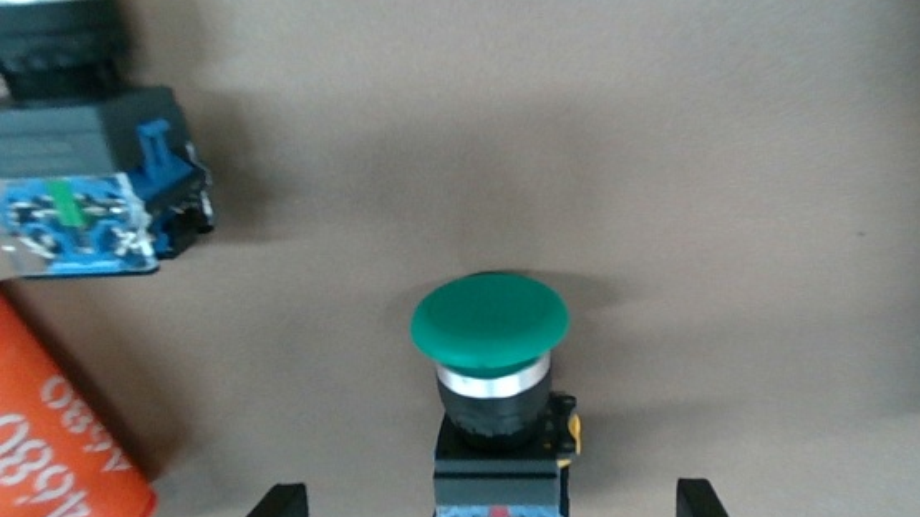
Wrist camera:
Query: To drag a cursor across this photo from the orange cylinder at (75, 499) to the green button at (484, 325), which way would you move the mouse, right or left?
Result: right
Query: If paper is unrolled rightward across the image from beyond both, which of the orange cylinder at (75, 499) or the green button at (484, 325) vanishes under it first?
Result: the orange cylinder
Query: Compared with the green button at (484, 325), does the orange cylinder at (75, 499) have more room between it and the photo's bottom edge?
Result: no
